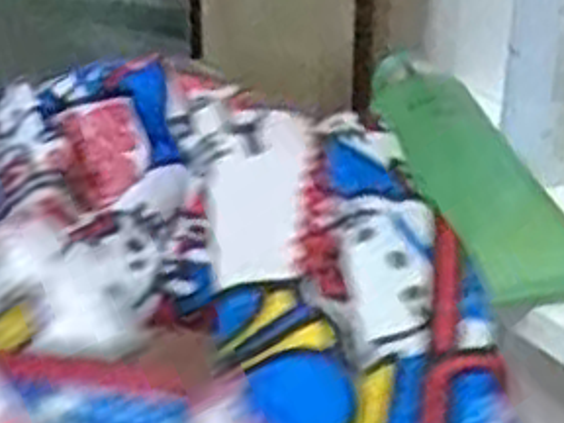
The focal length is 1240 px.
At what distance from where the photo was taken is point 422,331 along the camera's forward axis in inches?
7.78

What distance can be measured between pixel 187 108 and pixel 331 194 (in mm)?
32

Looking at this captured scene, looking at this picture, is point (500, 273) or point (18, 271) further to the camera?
point (500, 273)

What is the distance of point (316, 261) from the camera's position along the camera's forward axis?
8.02 inches

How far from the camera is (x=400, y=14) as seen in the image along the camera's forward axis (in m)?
0.59

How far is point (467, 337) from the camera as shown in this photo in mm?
194

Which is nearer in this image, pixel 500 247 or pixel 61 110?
pixel 61 110

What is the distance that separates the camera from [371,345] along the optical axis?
19.7 cm

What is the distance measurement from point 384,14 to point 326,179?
39.8 centimetres

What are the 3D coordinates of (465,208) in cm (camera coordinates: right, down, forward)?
(7.0, -0.1, 48.5)

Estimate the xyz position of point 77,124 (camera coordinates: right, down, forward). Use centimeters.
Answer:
(-4.0, -1.7, 24.2)

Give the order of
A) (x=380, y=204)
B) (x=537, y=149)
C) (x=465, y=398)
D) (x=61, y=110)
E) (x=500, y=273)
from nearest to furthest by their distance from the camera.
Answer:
(x=465, y=398) < (x=380, y=204) < (x=61, y=110) < (x=500, y=273) < (x=537, y=149)

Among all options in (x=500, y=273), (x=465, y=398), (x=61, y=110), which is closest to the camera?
(x=465, y=398)

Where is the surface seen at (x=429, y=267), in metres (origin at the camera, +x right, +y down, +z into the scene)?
(0.024, 0.009, 0.204)

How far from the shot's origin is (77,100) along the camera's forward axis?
0.798 ft

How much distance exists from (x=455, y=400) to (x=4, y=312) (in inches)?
2.73

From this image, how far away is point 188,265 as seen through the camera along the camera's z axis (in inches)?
8.50

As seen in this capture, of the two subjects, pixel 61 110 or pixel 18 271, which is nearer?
pixel 18 271

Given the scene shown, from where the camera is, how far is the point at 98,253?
0.21 metres

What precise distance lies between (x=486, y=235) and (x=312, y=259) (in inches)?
11.03

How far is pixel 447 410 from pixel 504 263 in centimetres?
28.3

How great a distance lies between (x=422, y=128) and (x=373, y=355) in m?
0.33

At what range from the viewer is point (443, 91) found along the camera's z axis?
0.52 metres
